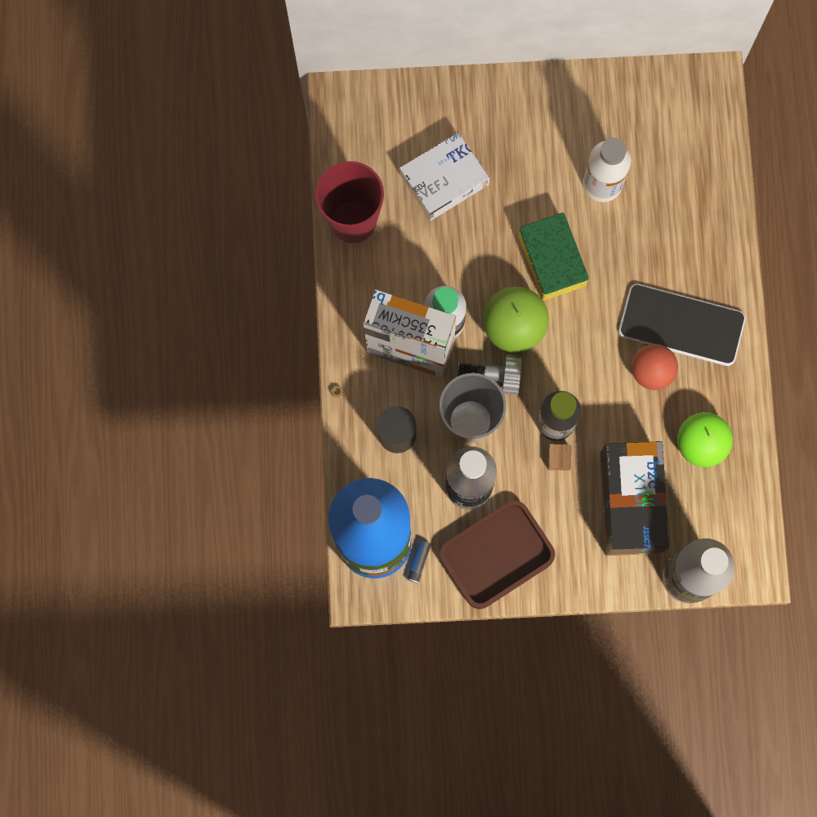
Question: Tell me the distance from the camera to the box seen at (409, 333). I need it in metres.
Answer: 2.02

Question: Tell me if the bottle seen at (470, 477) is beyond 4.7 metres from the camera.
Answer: No.

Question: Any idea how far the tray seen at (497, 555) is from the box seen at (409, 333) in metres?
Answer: 0.30

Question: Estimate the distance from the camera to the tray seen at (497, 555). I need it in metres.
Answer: 2.14

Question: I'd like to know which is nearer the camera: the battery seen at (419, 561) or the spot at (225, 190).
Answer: battery seen at (419, 561)

